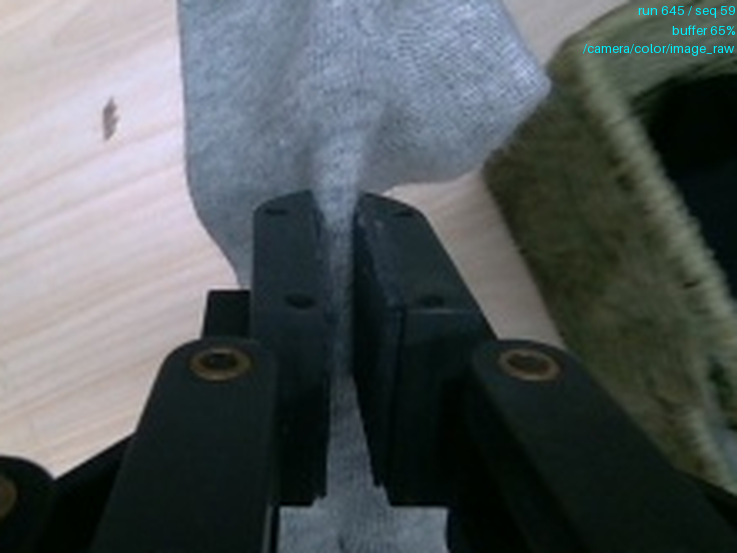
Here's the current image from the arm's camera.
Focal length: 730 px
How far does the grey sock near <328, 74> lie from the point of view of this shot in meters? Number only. 0.097
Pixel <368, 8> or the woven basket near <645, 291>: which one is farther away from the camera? woven basket near <645, 291>
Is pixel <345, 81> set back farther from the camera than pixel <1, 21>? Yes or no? no
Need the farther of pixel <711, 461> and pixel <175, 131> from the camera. pixel <175, 131>
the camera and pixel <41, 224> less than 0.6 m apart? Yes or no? yes
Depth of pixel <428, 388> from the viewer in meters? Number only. 0.081
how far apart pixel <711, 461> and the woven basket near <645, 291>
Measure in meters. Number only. 0.052
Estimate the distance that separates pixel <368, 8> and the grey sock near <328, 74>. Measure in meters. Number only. 0.011
